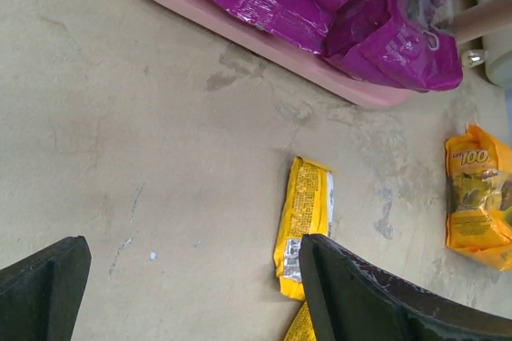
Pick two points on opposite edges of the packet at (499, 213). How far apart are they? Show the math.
Real size ~ 15.5 cm
Endpoints: (499, 141), (499, 269)
Apparent size = 269 - 141 = 128 px
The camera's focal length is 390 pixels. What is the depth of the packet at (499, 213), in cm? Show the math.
Depth = focal length * real size / apparent size = 390 * 15.5 / 128 = 47.2 cm
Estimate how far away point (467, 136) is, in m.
0.488
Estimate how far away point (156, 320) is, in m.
0.273
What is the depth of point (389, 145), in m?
0.446
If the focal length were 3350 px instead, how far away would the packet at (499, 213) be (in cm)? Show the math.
Depth = focal length * real size / apparent size = 3350 * 15.5 / 128 = 405.7 cm
